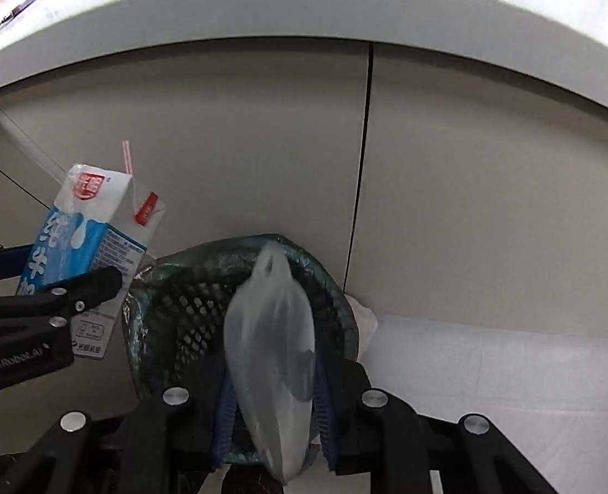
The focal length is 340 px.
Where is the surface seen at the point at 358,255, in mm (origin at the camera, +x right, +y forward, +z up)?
(75, 461, -12)

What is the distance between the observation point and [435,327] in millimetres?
826

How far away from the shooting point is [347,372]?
0.292 ft

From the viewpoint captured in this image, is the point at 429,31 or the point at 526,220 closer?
the point at 429,31

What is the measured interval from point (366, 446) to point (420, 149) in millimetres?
219

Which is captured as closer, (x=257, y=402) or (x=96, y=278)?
(x=257, y=402)

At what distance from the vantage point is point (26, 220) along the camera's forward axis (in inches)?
14.02

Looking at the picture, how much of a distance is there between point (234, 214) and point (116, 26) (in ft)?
0.936

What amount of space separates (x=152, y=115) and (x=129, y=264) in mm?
146

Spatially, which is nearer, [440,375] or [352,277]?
[352,277]

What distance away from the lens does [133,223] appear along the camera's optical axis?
17.0 centimetres

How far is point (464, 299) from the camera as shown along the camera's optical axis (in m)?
0.564

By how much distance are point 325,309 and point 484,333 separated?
0.634 m

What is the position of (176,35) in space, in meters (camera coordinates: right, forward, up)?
(-0.068, 0.151, 0.117)

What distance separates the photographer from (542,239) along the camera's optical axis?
0.301 metres

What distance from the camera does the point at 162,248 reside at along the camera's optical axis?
0.629 metres

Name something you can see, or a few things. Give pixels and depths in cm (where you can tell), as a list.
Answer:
- white counter (325,7): 12.7 cm
- clear plastic lid (270,348)
- black mesh trash bin (182,309)

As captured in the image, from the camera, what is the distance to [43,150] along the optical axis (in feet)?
1.063
